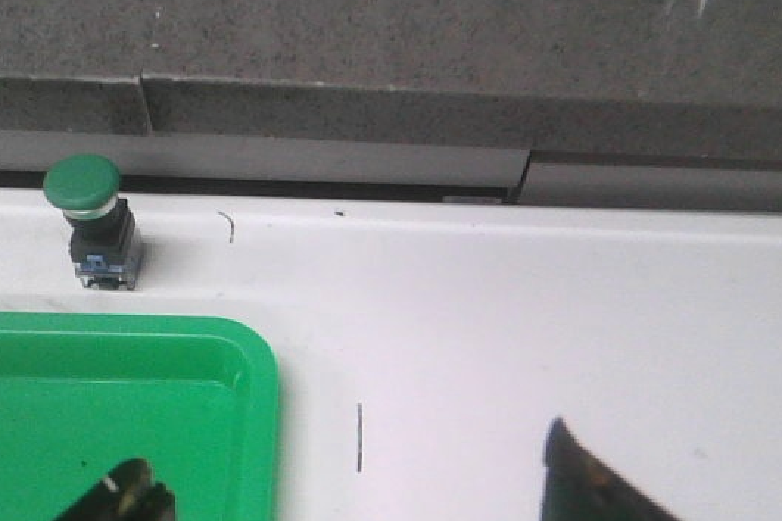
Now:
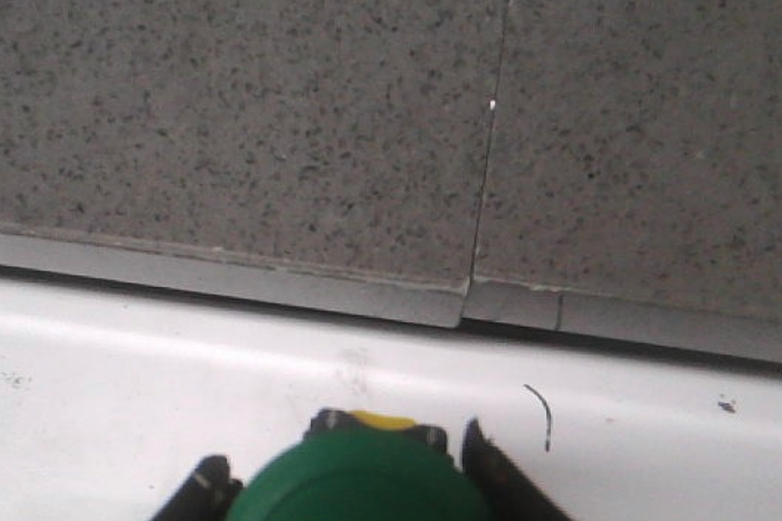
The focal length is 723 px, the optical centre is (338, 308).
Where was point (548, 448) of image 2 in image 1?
[231, 241]
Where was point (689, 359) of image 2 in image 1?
[319, 195]
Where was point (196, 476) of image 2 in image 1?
on the gripper
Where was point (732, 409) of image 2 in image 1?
[343, 215]
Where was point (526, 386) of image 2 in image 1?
[219, 212]
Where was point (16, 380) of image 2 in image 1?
out of view
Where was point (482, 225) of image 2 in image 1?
[148, 55]
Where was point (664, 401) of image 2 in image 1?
[303, 214]
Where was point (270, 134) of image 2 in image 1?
[30, 22]
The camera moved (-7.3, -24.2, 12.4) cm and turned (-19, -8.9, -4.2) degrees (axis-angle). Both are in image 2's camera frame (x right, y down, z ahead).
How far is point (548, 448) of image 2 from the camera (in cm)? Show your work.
Match in image 1: (231, 241)
Lens distortion: small
With the camera's turn undone = (231, 241) rotated by (19, 8.9, 4.2) degrees = (355, -21)
Disparity in y = -21 − 448 = -469 px
Pixels from centre = -21 − 308 = -329 px
Depth = (focal length × move down − pixels from centre × move ahead) / disparity = (723 × (-24.2) − (-329) × 12.4) / (-469) = (-17496.6 − (-4079.6)) / (-469) = -13417 / (-469) = 28.6 cm
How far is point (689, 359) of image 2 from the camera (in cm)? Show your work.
Match in image 1: (319, 195)
Lens distortion: small
With the camera's turn undone = (319, 195) rotated by (19, 8.9, 4.2) degrees = (456, -74)
Disparity in y = -74 − 359 = -433 px
Pixels from centre = -74 − 308 = -382 px
Depth = (focal length × move down − pixels from centre × move ahead) / disparity = (723 × (-24.2) − (-382) × 12.4) / (-433) = (-17496.6 − (-4736.8)) / (-433) = -12759.8 / (-433) = 29.5 cm
